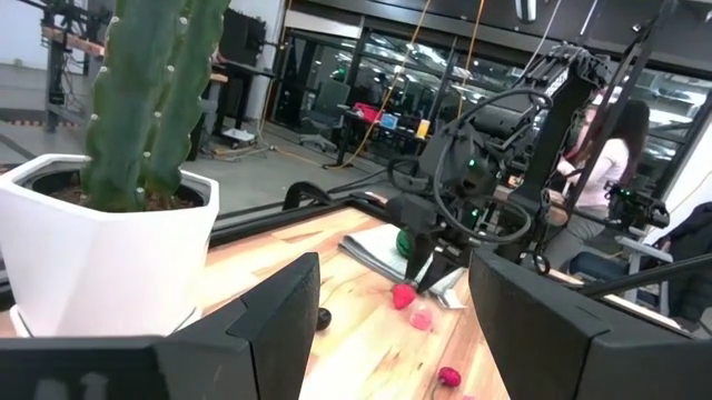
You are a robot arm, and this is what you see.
Guess how far the person @ column 607, row 167 is from the lens. (in m)
=> 1.88
Say the depth of pixel column 686, row 87. (in m)
=> 3.72
Need depth of pixel column 141, row 148 from the camera. (in m)
=> 0.24
What is the distance between the camera and pixel column 326, row 71 in m?
=> 4.89
